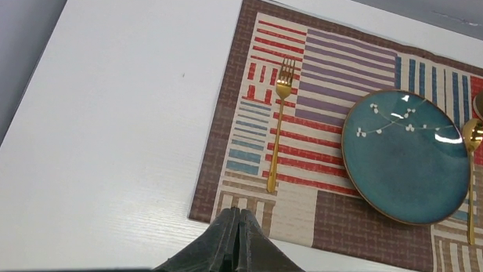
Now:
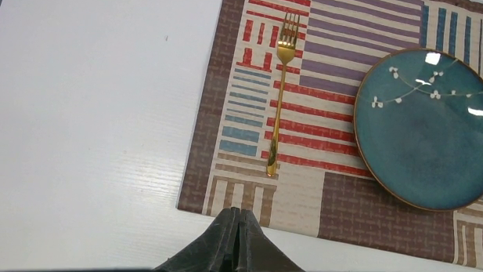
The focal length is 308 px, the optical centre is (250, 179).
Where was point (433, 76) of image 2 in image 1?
[407, 112]
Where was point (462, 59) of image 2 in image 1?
[430, 99]
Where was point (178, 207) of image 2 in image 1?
[189, 216]
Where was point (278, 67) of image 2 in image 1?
[277, 101]
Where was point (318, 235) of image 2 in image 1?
[313, 245]
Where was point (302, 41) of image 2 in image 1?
[297, 81]
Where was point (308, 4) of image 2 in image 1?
[301, 52]
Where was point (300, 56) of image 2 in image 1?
[295, 93]
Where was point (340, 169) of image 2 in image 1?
[331, 188]
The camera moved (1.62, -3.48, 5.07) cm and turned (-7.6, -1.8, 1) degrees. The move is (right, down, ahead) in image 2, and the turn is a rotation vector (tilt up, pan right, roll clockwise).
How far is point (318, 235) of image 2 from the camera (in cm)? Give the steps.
Match in image 1: (313, 245)
Lens distortion: small
Without the rotation = (313, 245) rotated by (7.6, 1.8, -1) degrees = (323, 202)
Disparity in y = 202 - 235 = -33 px
Pixels from centre = 202 - 179 = 23 px
Depth = (focal length · move down - pixels from centre · move ahead) / disparity = (308 · (-3.48) - 23 · 5.07) / (-33) = (-1071.84 - 116.61) / (-33) = -1188.45 / (-33) = 36.0 cm
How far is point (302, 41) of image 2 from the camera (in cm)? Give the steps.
Match in image 1: (297, 81)
Lens distortion: small
Without the rotation = (297, 81) rotated by (7.6, 1.8, -1) degrees = (308, 32)
Disparity in y = 32 - 41 = -9 px, too small to triangulate
Estimated depth ≈ 40.8 cm
